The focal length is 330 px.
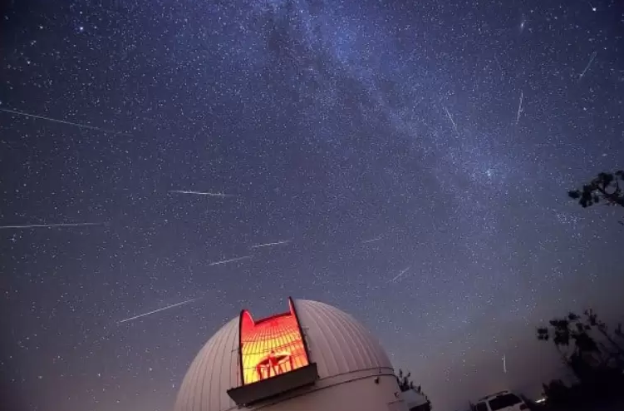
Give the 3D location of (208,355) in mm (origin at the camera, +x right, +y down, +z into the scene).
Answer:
(-3186, 4654, 10343)

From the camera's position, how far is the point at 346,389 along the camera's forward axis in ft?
28.9

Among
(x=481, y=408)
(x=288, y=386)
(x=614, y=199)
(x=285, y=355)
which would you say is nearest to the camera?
(x=288, y=386)

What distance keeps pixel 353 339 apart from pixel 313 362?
6.68 ft

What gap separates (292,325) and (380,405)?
3.44 metres

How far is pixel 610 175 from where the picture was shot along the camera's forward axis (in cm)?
1953

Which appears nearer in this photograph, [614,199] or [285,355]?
[285,355]

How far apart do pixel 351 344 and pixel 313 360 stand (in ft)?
5.04

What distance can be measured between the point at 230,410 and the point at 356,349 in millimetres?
3796

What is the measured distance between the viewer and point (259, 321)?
1138 centimetres

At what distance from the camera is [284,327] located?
35.8ft

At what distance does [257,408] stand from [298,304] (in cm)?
367

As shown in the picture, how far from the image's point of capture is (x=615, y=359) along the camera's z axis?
35.4 metres

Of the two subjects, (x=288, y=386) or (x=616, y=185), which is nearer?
(x=288, y=386)

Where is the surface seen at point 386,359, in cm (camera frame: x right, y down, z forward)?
(246, 507, 1100)

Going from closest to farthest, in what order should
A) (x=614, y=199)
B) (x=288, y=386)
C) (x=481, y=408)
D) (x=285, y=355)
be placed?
1. (x=288, y=386)
2. (x=285, y=355)
3. (x=481, y=408)
4. (x=614, y=199)

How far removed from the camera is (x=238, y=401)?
8196 mm

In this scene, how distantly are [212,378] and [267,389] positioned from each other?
2215 millimetres

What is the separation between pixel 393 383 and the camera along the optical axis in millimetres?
10283

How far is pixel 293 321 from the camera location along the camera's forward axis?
1099 centimetres

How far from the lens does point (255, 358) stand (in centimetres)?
1010

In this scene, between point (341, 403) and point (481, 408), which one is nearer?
point (341, 403)

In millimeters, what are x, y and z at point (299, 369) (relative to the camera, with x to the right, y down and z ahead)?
(-303, 3998, 8112)
